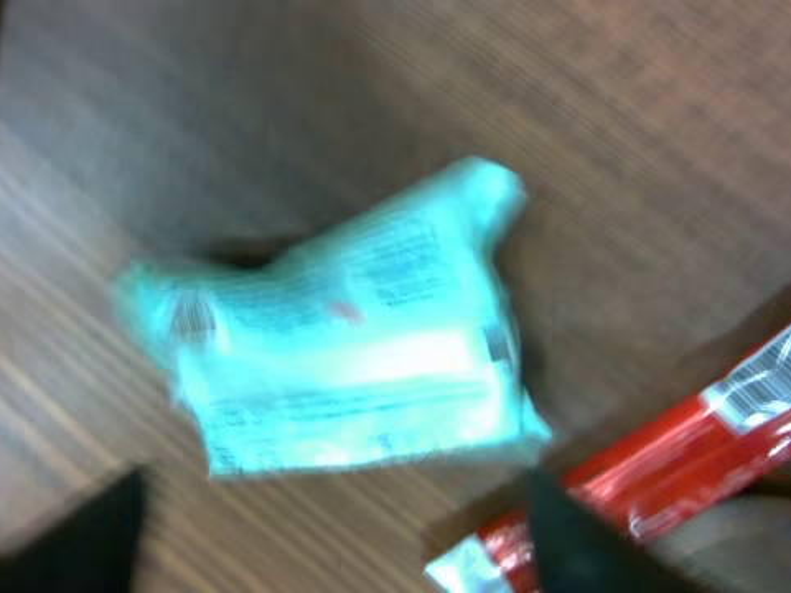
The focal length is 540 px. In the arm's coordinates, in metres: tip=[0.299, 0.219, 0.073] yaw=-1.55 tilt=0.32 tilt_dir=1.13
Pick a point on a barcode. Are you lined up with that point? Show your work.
Barcode: at (778, 378)
Spot straight below the gripper: (413, 331)
Offset right in the picture ≈ 0.096 m
Offset up in the picture ≈ 0.003 m
Picture right, in the arm's axes = (cos(yaw), sin(yaw)) = (cos(-1.55), sin(-1.55)) = (0.021, -1.000)
Picture up, in the arm's axes = (-sin(yaw), cos(yaw)) = (1.000, 0.021)
Move = offset right × picture right + offset up × picture up = 0.096 × (0.021, -1.000) + 0.003 × (1.000, 0.021) = (0.005, -0.096) m
Goal = tip + move = (0.299, 0.219) + (0.005, -0.096) = (0.304, 0.123) m
Distance to move = √(0.005² + (-0.096)²) = 0.096 m
Lined up (within 0.02 m)? 0.096 ≥ 0.02, so no
